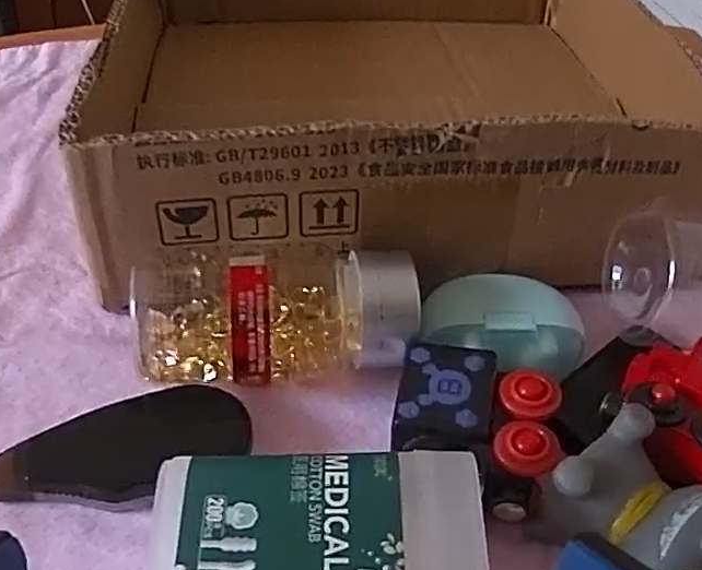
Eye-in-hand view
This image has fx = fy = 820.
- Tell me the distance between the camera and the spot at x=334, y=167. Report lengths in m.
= 0.263
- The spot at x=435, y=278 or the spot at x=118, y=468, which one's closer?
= spot at x=118, y=468
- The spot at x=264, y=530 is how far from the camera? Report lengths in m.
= 0.187
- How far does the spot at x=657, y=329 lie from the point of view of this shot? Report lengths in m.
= 0.298
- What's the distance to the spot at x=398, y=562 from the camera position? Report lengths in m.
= 0.181
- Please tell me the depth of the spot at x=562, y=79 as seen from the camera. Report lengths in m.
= 0.427
